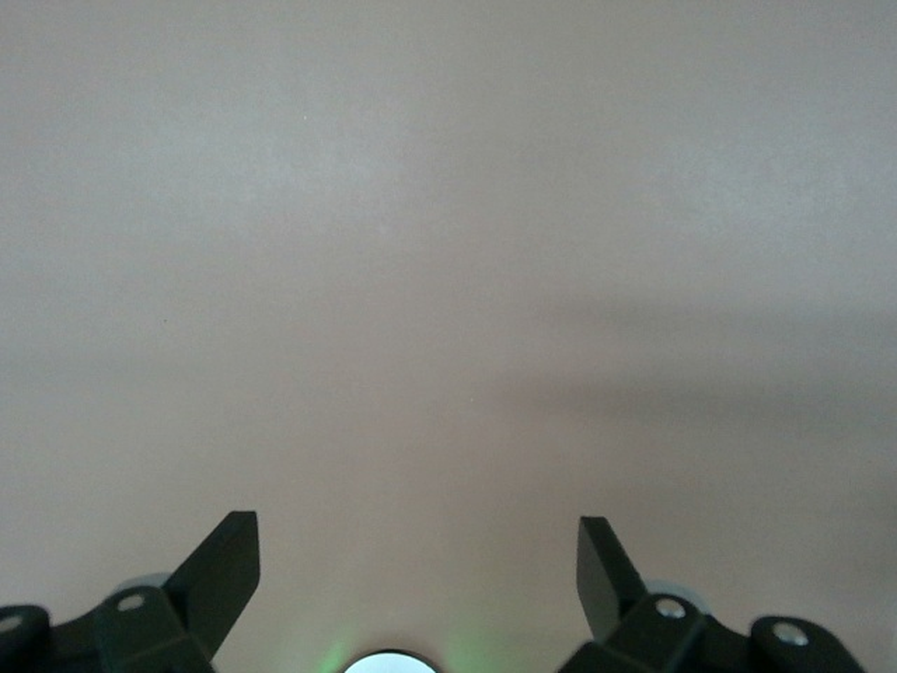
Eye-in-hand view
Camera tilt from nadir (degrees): 12
